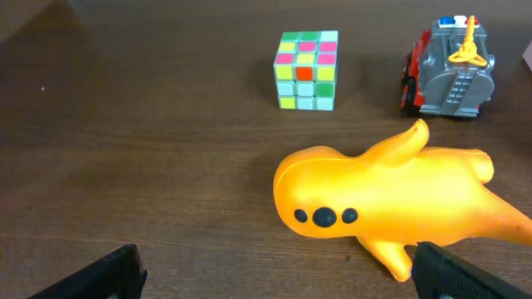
**Question:** Quick one: is the toy truck leftward of the tool tip?
**Answer:** no

**Question:** How far left or right of the fingertips is the yellow toy animal?
**Answer:** 7.1 centimeters right

**Question:** Aligning with the colour cube. Lateral correction? Vertical correction?
**Answer:** 2.6 centimeters right, then 4.7 centimeters up

**Question:** Homework: given the wrist camera view, must the robot's hand move up or down to point directly at the toy truck?
**Answer:** up

